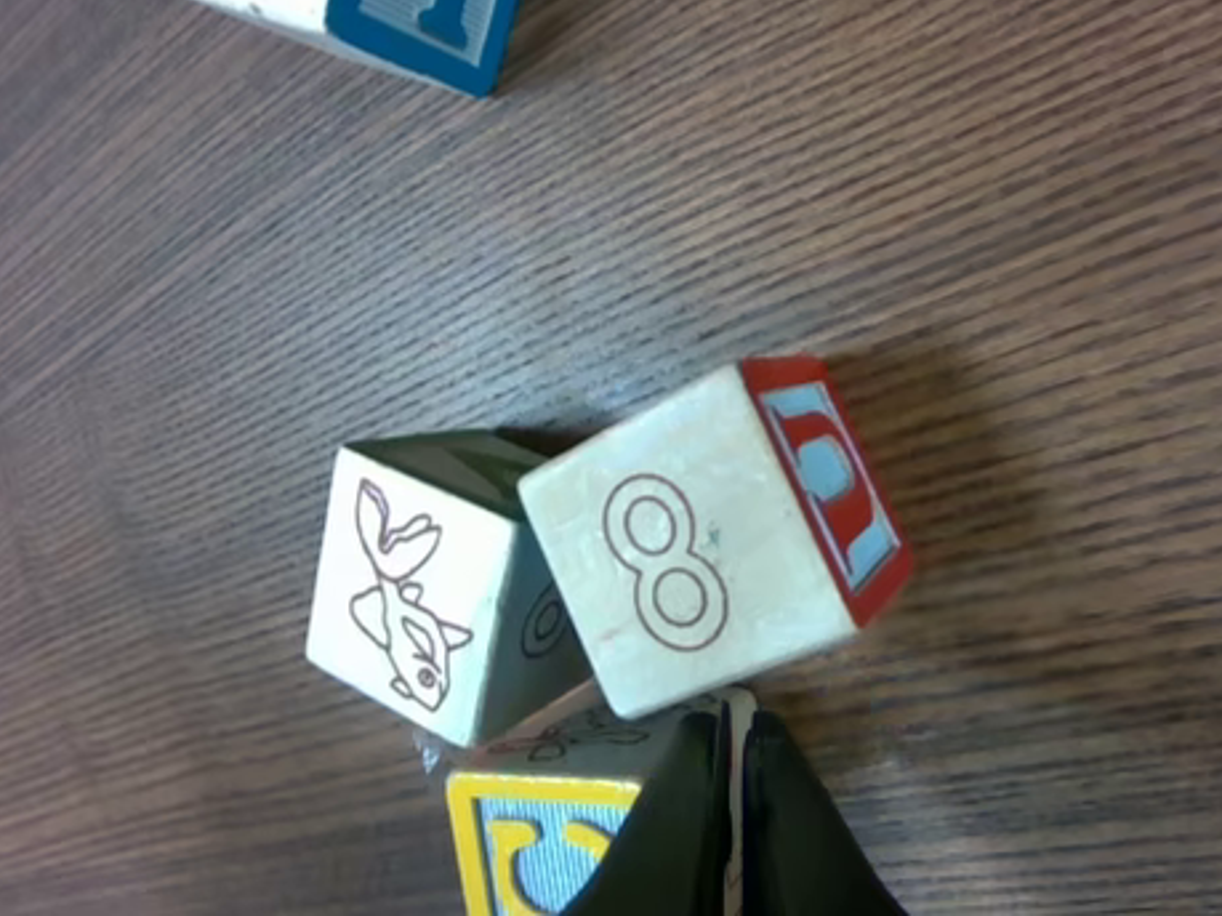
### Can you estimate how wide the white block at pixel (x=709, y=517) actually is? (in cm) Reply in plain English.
The estimated width of the white block at pixel (x=709, y=517) is 3.7 cm.

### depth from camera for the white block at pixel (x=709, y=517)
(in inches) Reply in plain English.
Relative to the camera, the white block at pixel (x=709, y=517) sits at a depth of 3.4 in.

